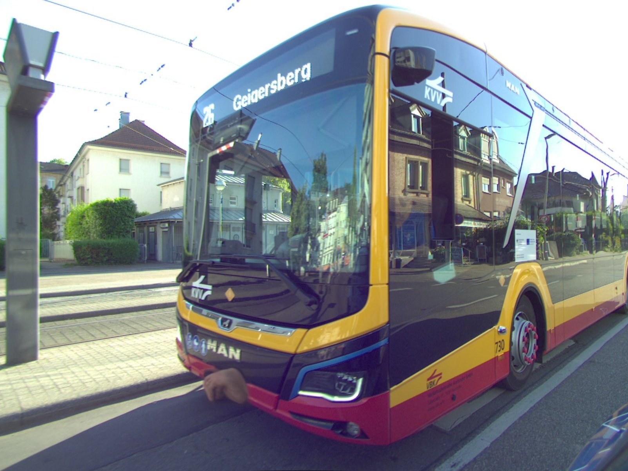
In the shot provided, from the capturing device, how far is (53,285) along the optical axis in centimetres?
1213

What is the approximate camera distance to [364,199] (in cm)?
236

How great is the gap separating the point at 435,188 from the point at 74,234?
2721 cm

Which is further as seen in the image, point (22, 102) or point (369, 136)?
point (22, 102)

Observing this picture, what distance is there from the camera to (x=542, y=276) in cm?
423

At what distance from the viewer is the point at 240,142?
10.0 feet

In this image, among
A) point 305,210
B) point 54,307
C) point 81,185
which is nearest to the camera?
point 305,210

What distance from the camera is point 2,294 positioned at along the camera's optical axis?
385 inches

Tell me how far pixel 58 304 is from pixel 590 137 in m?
10.2

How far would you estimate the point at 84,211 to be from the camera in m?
24.1

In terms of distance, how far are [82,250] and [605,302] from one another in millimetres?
21553

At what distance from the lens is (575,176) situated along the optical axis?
6.42 metres

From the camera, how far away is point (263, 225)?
4.68 m

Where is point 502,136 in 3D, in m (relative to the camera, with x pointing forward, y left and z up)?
(4.02, -1.92, 0.97)

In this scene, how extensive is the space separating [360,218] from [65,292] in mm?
11095

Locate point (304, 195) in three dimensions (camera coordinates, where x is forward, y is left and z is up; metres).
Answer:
(3.55, 0.09, 0.36)

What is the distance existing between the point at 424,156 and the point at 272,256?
2.06m

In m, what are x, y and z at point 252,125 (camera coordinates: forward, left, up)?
(3.13, 0.50, 0.85)

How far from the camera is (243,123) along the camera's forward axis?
3.05 meters

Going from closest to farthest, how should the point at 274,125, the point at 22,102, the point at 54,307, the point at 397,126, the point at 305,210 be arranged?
the point at 397,126
the point at 274,125
the point at 305,210
the point at 22,102
the point at 54,307

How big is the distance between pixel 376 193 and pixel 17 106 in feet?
13.6

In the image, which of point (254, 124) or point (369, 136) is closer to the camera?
point (369, 136)
